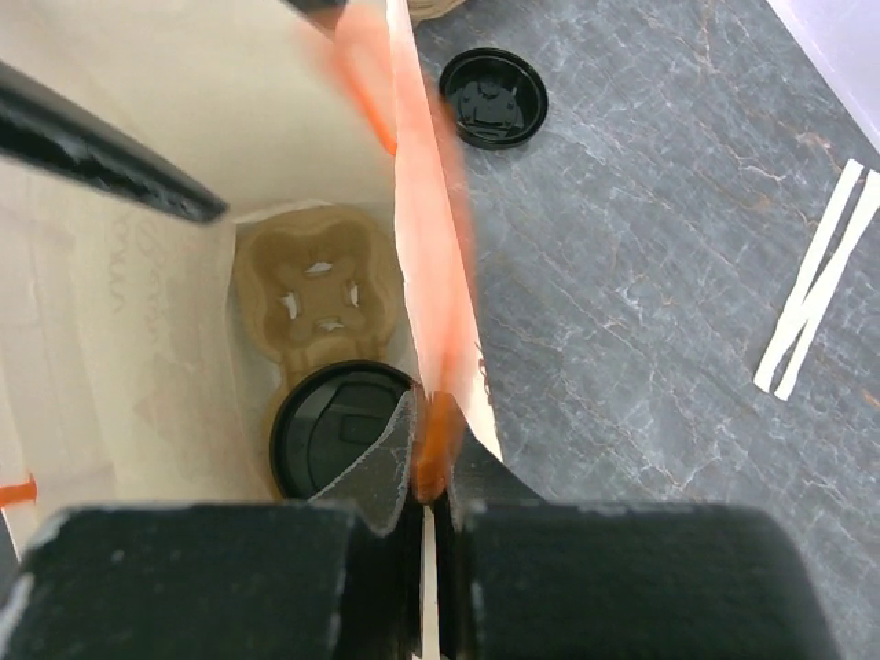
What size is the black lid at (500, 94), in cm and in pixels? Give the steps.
Physical size ≈ 7.5 cm
Edges: (455, 115), (539, 77)
Apparent size = sqrt((539 - 455)^2 + (115 - 77)^2) = 92 px
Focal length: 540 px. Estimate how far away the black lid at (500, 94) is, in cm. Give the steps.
Depth = focal length * physical size / apparent size = 540 * 7.5 / 92 = 44.0 cm
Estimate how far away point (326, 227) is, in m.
0.373
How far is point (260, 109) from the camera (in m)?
0.257
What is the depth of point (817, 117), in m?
0.497
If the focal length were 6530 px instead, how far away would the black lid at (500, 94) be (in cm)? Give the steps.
Depth = focal length * physical size / apparent size = 6530 * 7.5 / 92 = 532.3 cm
